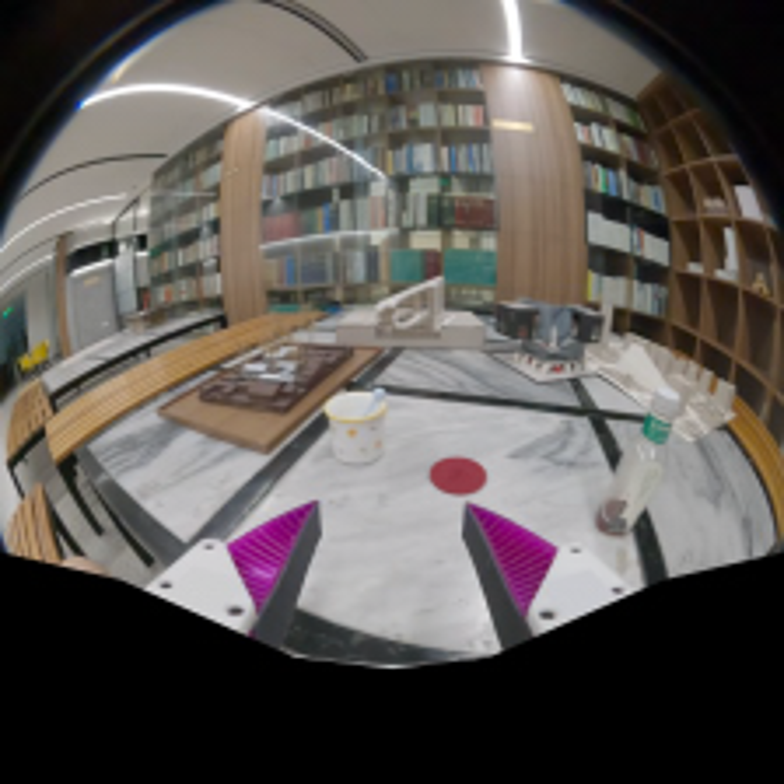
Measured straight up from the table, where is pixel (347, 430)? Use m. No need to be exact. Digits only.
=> 0.07
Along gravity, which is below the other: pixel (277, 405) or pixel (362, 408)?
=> pixel (277, 405)
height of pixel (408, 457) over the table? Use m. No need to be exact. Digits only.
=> 0.00
